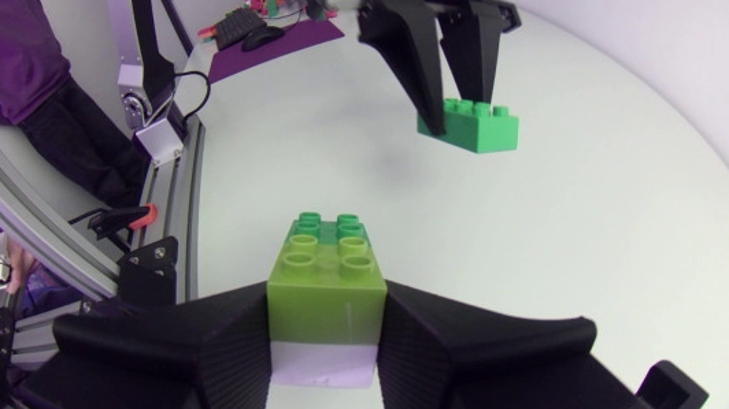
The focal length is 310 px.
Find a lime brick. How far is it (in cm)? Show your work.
Location: (328, 286)
Edge pixels: (270, 276), (383, 280)
Apparent size = sqrt((383 - 270)^2 + (280 - 276)^2) = 113 px
Physical size ≈ 3.1 cm
Depth = focal length * physical size / apparent size = 310 * 3.1 / 113 = 8.5 cm
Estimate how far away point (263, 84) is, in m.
0.58
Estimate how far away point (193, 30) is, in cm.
191.2
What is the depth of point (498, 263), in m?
0.25
